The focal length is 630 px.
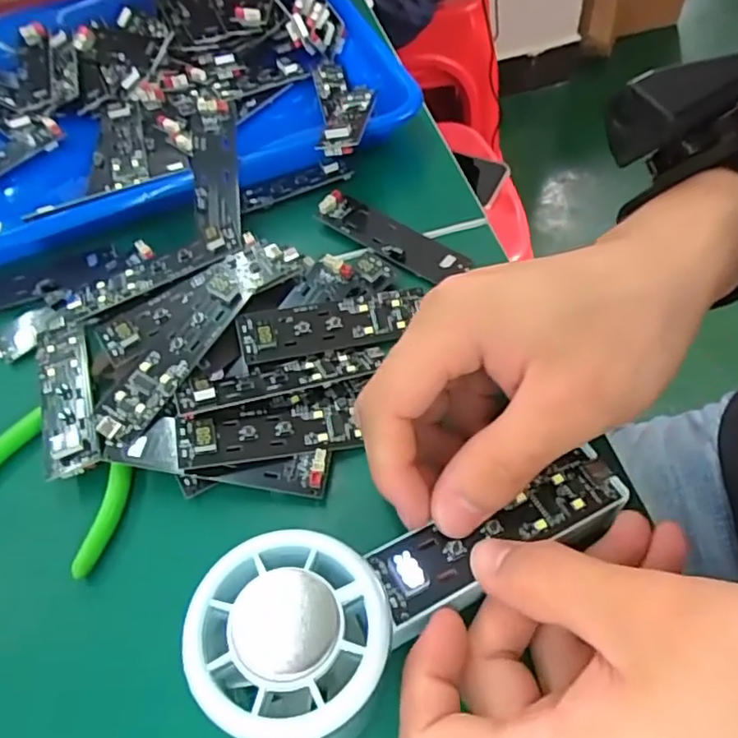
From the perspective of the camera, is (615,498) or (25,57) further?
(25,57)

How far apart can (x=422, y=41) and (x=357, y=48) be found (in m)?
0.590

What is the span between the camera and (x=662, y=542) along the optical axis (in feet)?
0.682

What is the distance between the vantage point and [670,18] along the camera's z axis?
1.750 meters

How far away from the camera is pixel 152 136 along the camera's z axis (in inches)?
15.39

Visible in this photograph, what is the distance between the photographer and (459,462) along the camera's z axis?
0.677ft

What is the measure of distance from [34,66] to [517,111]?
1.335m

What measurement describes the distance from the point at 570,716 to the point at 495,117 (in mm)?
1065

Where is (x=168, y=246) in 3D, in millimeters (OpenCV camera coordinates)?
(-112, -68, 350)

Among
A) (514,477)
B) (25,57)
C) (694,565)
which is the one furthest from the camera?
(25,57)

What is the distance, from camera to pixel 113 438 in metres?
0.261

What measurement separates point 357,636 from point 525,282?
0.120 metres

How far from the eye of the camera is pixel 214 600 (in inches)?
7.19

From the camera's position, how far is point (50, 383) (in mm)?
292

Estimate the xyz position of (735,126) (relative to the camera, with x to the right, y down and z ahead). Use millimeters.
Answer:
(139, -92, 238)

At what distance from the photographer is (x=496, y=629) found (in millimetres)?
201

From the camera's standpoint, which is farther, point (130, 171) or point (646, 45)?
point (646, 45)

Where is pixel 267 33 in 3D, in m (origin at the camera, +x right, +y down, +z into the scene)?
(-0.067, -0.222, 0.416)

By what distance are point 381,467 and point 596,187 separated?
143.4 cm

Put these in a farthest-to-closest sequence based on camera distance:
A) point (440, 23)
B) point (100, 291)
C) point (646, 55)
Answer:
point (646, 55) → point (440, 23) → point (100, 291)

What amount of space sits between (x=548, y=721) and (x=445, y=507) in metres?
0.069

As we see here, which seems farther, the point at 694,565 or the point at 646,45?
the point at 646,45

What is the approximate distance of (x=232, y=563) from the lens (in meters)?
0.189
